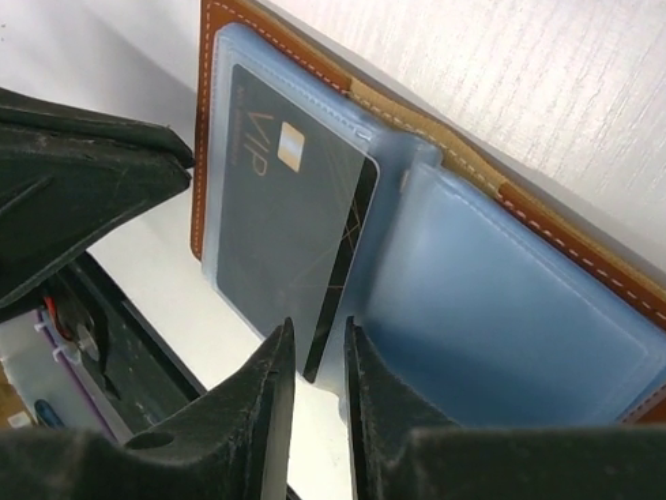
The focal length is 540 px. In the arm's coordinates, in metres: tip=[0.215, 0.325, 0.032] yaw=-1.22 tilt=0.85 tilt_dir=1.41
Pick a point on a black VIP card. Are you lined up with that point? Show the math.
Black VIP card: at (300, 185)
Spot straight below the gripper: (332, 330)
Error right in the image ≈ -0.011 m
Error up in the image ≈ 0.041 m
Image right, in the arm's axes = (cos(yaw), sin(yaw)) = (cos(-1.22), sin(-1.22)) = (0.344, -0.939)
Image up, in the arm's axes = (-sin(yaw), cos(yaw)) = (0.939, 0.344)
Move = error right × image right + error up × image up = -0.011 × (0.344, -0.939) + 0.041 × (0.939, 0.344) = (0.035, 0.024) m
Goal = tip + move = (0.215, 0.325) + (0.035, 0.024) = (0.250, 0.349) m
Distance to move = √(0.035² + 0.024²) = 0.042 m
Lined up (within 0.02 m)? 0.042 ≥ 0.02, so no
